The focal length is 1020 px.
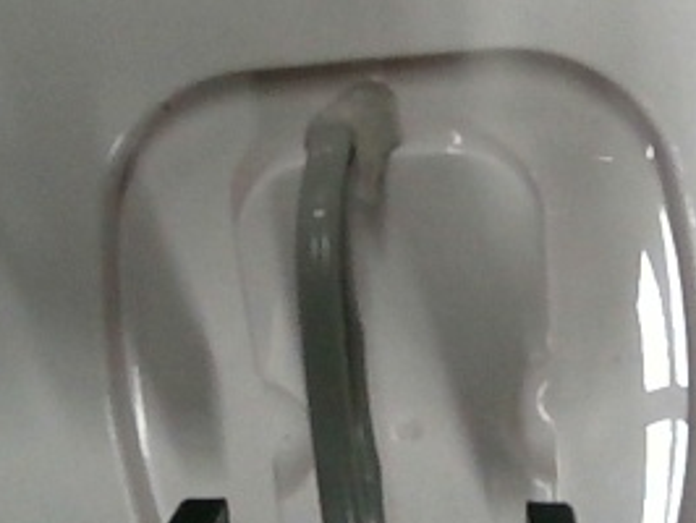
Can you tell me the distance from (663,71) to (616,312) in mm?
45

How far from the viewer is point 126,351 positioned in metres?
0.199

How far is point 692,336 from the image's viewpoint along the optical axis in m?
0.185

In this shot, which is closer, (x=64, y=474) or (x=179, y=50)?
(x=179, y=50)

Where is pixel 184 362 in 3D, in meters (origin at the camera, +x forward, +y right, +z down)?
(0.198, -0.031, 0.019)

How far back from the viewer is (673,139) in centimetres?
17.4

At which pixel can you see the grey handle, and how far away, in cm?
(338, 466), 15.6 cm

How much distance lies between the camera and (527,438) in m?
0.193

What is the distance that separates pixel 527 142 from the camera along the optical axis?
0.177m

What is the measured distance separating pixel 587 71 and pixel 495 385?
0.199 ft

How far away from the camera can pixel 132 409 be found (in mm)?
204

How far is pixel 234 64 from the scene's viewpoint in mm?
179

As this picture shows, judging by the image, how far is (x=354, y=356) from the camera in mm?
157

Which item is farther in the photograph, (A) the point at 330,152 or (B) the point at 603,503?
(B) the point at 603,503

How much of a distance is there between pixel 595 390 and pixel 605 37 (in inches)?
2.62

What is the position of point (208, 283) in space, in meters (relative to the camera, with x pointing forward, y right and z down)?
(0.192, -0.026, 0.004)
